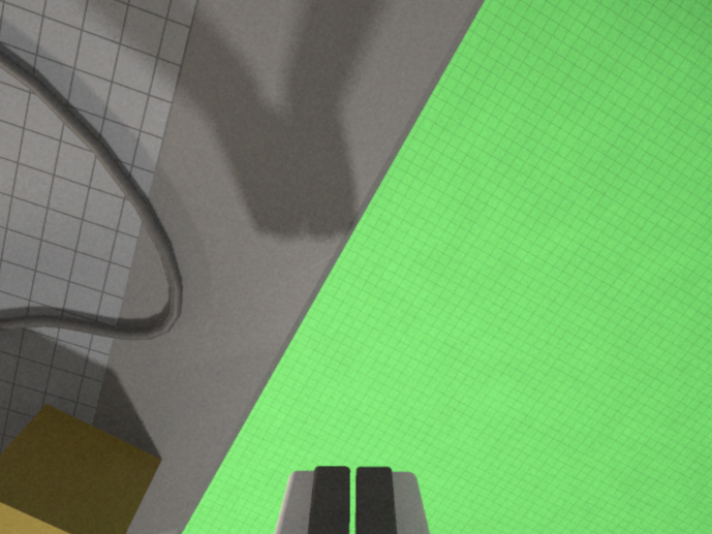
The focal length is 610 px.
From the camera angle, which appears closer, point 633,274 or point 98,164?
point 98,164

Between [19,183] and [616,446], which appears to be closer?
[19,183]

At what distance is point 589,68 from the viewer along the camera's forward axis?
86.8cm

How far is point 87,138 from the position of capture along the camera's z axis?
0.482 ft

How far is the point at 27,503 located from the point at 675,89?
37.75 inches

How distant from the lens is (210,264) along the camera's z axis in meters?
0.161

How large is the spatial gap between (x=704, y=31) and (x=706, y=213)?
265 millimetres

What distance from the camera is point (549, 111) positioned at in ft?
2.911

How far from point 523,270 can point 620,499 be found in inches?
19.41

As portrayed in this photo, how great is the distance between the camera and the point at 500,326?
1.000m

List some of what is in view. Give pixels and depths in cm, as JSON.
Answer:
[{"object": "block", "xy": [65, 485], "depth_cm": 15.5}]

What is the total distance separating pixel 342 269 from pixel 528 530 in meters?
0.618

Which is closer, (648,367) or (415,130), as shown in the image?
(415,130)

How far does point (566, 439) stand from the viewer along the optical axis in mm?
1069

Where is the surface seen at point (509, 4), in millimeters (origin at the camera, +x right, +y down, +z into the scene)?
(212, -361, 842)

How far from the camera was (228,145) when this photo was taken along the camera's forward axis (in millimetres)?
151

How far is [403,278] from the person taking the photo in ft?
3.193

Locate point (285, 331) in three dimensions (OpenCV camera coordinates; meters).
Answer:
(-0.019, 0.017, 0.167)
